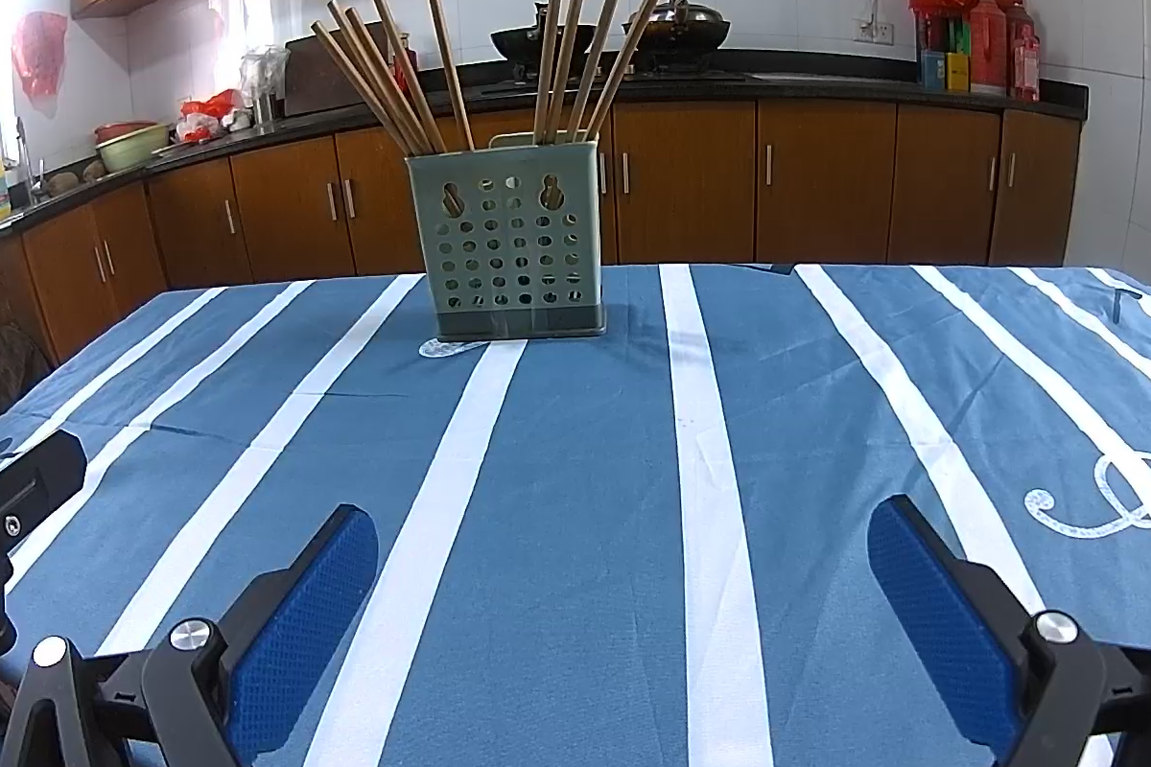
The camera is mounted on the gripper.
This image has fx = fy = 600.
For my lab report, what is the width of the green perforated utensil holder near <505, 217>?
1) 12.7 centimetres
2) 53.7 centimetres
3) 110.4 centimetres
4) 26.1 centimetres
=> 1
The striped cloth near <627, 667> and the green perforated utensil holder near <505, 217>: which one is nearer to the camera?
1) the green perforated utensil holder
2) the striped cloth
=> 2
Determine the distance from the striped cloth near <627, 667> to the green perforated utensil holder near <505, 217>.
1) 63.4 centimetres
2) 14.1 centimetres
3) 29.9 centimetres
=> 3
